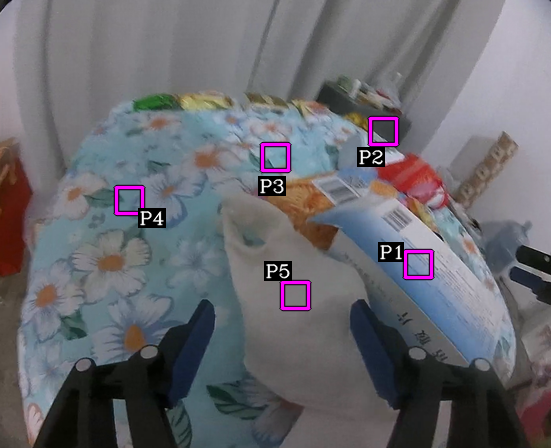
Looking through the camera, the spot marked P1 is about 12.2 cm away.
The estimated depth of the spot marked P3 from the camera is 26.9 cm.
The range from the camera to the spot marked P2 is 112.2 cm.
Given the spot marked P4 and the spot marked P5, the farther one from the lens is the spot marked P4.
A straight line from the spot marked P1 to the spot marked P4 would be 21.8 cm long.
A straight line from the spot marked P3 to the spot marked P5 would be 18.9 cm long.
